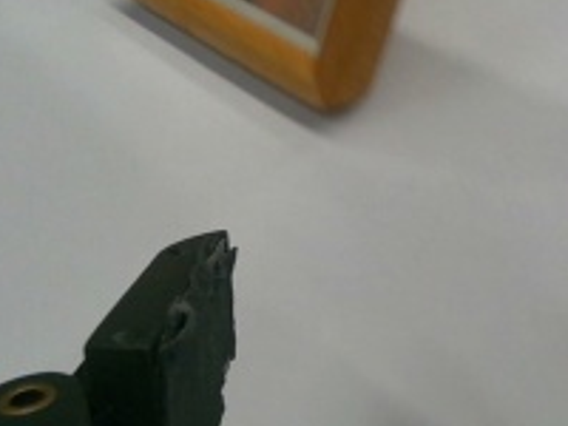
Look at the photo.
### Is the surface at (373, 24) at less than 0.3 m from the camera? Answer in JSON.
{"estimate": true}

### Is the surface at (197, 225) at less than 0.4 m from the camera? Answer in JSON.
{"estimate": true}

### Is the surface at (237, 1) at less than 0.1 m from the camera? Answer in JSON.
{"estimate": false}

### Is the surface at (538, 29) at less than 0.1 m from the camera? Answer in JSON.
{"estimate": false}

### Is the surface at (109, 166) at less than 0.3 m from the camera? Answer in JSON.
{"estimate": true}

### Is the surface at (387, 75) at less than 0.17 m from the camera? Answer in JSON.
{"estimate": false}

